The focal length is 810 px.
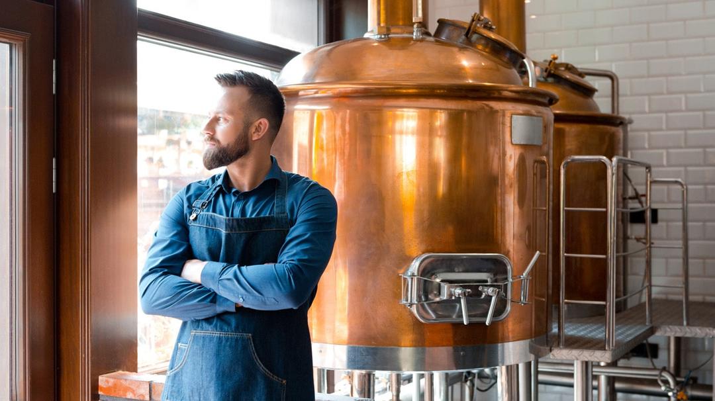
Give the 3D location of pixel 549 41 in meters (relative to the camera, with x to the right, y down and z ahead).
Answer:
(1.22, -1.01, 5.15)

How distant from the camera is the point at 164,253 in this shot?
1922 mm

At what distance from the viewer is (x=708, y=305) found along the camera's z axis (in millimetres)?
4590

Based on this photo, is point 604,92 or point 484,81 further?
point 604,92

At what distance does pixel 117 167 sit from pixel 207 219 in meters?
1.20

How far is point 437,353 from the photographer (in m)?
2.89

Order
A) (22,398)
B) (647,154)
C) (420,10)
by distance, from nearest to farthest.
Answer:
(22,398), (420,10), (647,154)

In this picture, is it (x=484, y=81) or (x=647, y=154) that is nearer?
(x=484, y=81)

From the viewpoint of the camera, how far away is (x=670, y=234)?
4777 millimetres

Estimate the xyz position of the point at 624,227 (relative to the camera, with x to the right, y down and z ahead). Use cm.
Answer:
(144, 14, 440)

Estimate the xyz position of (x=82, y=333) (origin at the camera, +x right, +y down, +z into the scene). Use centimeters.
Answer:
(-96, 47, 284)

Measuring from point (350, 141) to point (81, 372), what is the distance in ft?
4.07

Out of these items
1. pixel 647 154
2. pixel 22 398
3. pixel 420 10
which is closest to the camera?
pixel 22 398

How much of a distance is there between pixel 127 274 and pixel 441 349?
3.86 feet

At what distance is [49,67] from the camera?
285 cm

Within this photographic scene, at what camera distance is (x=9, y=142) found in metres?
2.73

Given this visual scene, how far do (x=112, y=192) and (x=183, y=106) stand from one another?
86cm

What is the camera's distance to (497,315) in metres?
2.94

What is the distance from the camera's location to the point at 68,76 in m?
2.86

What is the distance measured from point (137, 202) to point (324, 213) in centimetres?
147

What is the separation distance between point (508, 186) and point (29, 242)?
66.7 inches

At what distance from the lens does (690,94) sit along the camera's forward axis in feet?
15.6
